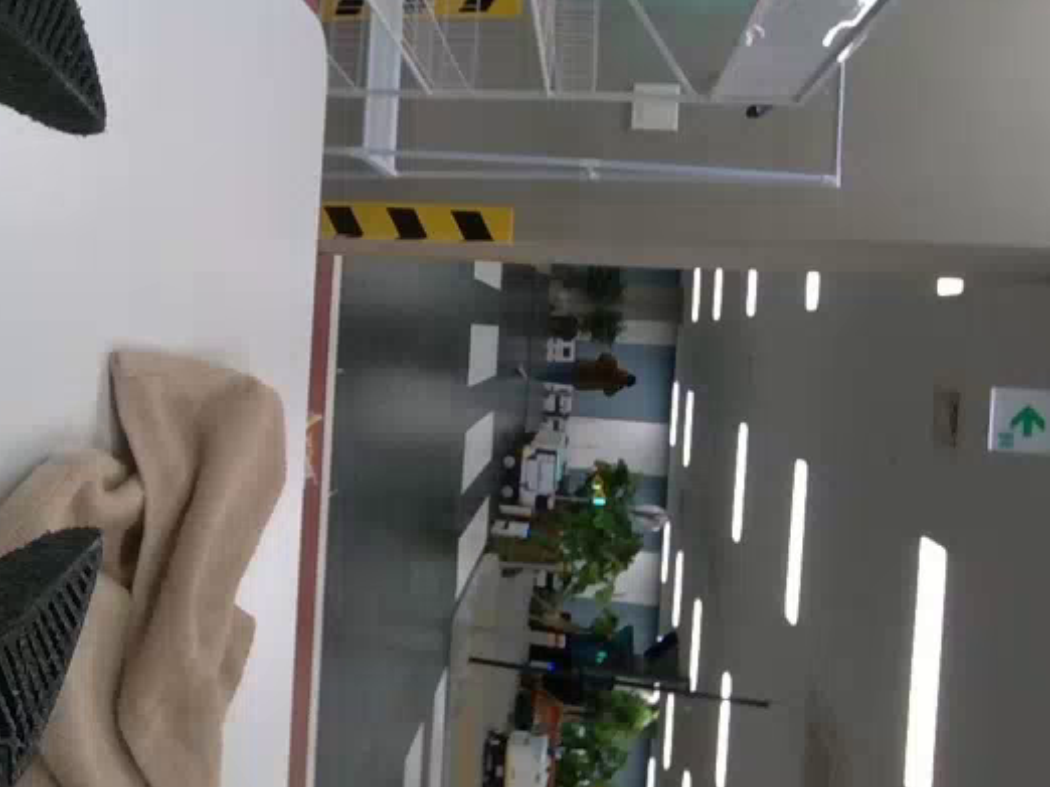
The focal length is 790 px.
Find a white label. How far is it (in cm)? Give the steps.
Pixel: (1024, 415)
Opposite edges: (1024, 453), (1027, 389)
Size in pixels = √((1027 - 1024)² + (453 - 389)²) = 64 px
True size ≈ 22.4 cm
Distance = focal length × true size / size in pixels = 790 × 22.4 / 64 = 276.5 cm
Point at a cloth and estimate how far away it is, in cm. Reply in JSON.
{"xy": [129, 749], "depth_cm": 36.2}
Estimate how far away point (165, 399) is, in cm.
42.3
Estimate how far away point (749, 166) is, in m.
2.041
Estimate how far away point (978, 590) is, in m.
3.302
